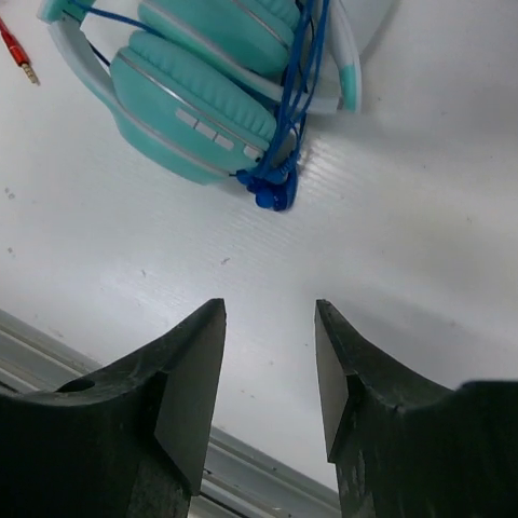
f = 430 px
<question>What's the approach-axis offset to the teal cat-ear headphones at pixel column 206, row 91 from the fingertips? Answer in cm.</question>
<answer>around 9.7 centimeters</answer>
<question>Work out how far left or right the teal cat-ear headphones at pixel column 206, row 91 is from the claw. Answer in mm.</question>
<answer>left: 30 millimeters</answer>
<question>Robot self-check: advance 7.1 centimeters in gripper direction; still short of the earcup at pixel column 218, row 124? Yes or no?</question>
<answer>yes</answer>
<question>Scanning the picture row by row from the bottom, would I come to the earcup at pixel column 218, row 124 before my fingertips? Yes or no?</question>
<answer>no</answer>
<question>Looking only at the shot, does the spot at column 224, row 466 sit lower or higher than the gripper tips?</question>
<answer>lower</answer>
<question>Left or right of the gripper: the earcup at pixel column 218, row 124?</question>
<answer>left</answer>
